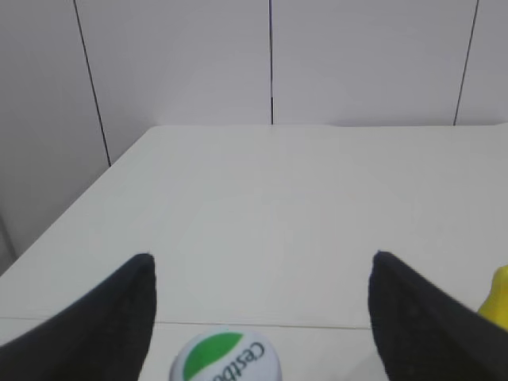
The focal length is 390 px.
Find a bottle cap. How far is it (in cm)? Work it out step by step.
Position in the image: (225, 359)
Endpoints: (177, 355), (277, 355)
Span in pixels = 277 - 177 = 100 px
Real span ≈ 2.9 cm
Depth = focal length × real span / span in pixels = 390 × 2.9 / 100 = 11.3 cm
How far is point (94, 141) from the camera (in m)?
0.937
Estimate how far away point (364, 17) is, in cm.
77.1
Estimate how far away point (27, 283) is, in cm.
42.1
